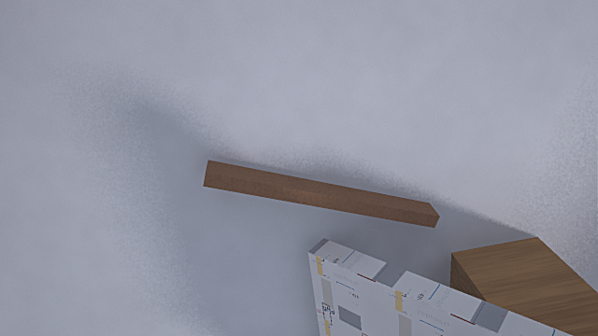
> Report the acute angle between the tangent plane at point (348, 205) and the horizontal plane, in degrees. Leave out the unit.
0
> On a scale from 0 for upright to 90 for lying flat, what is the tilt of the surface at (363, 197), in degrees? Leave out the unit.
1
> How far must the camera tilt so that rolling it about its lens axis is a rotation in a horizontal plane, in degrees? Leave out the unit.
27
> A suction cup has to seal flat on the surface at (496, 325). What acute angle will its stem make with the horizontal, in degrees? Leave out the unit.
0
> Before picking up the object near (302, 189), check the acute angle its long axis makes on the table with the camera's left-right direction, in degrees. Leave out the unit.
16
